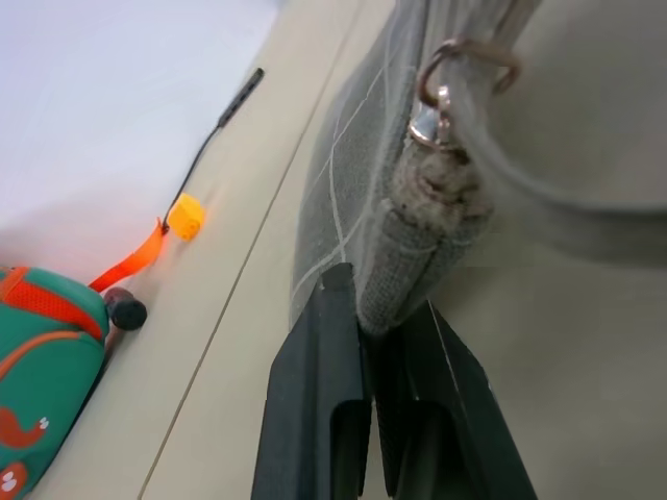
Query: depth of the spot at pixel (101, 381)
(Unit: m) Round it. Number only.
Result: 0.48
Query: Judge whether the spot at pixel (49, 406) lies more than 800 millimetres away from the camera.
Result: no
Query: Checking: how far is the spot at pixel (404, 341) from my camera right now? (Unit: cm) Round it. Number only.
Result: 6
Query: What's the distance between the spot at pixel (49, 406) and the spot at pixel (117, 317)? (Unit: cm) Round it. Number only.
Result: 12
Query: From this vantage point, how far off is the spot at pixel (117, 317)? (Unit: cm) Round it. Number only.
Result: 44
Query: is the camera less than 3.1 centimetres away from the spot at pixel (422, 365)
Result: no
